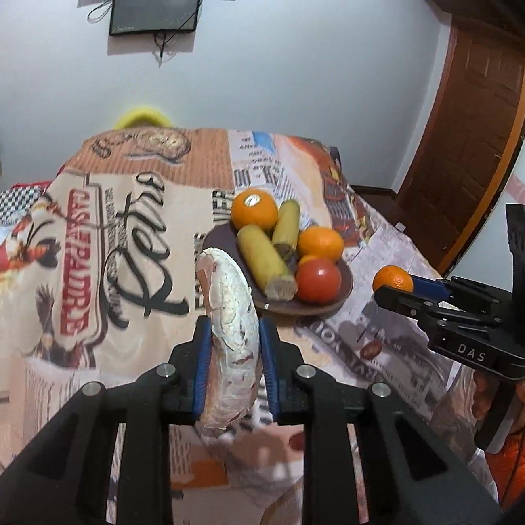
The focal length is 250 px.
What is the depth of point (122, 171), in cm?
39.0
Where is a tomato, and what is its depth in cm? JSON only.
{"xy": [318, 278], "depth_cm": 24.1}
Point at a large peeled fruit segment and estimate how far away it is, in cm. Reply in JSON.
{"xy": [236, 365], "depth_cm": 10.1}
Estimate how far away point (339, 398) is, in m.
0.064
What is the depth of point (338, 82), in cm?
113.9
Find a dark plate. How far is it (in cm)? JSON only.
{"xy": [222, 238], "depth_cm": 32.7}
